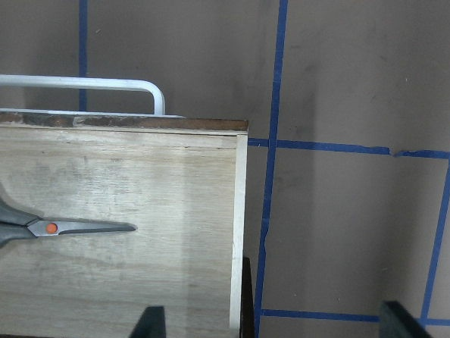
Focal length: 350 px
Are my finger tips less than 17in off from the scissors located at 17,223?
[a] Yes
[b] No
a
